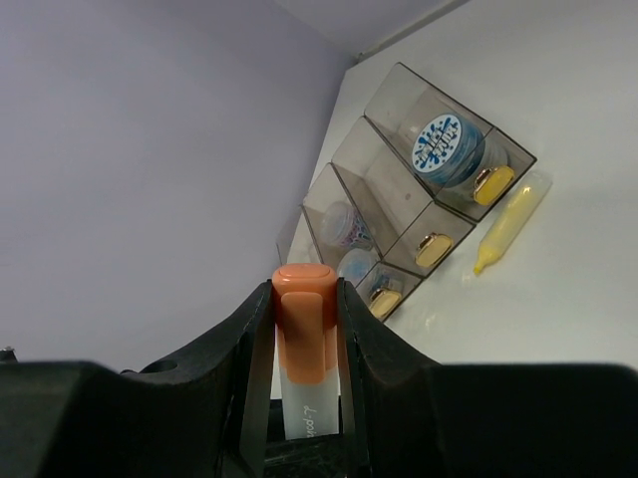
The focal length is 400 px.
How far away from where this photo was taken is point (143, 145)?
60.8cm

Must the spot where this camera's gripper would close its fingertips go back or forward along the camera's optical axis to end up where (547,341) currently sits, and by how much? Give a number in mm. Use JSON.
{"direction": "forward", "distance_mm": 147}

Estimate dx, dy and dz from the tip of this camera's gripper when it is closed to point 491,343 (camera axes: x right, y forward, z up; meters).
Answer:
(0.151, 0.184, -0.067)

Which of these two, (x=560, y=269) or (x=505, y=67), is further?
(x=505, y=67)

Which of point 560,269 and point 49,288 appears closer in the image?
point 560,269

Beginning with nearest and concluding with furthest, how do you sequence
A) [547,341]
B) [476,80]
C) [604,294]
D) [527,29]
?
[604,294] < [547,341] < [527,29] < [476,80]

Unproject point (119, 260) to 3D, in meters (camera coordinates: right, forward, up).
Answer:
(-0.310, 0.602, -0.029)

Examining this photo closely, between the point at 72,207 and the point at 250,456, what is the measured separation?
1.966ft

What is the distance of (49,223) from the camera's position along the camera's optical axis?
555 mm

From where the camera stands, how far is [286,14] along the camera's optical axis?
70.8 centimetres

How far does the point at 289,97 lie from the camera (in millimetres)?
721

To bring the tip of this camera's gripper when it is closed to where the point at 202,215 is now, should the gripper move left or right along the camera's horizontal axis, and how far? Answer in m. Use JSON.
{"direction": "left", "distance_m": 0.193}

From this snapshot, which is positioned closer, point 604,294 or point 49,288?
point 604,294

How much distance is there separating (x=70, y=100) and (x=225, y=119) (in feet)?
0.741

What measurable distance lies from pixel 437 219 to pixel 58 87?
1.802ft

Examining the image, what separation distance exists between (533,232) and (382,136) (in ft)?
0.678

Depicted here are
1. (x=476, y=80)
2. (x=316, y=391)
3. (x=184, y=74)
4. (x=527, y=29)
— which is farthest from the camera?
(x=184, y=74)

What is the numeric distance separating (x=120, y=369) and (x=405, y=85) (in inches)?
23.49

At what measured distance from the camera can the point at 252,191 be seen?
70.0cm

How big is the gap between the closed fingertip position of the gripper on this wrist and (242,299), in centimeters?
57.8

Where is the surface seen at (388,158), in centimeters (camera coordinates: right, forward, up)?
(9.3, 54.3, 11.4)

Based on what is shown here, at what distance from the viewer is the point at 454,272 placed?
390 millimetres

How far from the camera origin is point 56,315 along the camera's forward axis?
22.29 inches

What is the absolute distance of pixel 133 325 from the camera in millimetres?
618

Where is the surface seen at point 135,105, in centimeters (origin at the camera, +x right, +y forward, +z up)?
(-28.5, 59.8, 21.0)

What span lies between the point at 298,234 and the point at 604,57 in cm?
48.1

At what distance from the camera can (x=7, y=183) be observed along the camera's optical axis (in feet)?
1.735
